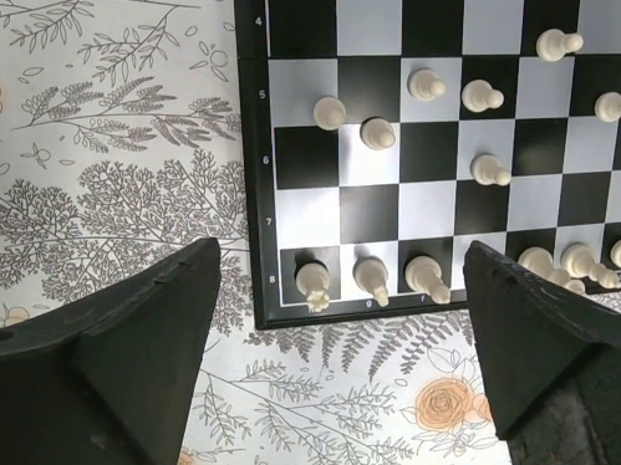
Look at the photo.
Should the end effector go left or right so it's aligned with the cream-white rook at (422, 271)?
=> right
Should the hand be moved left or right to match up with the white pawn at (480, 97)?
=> right
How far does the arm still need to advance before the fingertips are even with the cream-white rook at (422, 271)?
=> 5.2 cm
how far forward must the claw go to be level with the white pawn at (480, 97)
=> 10.7 cm
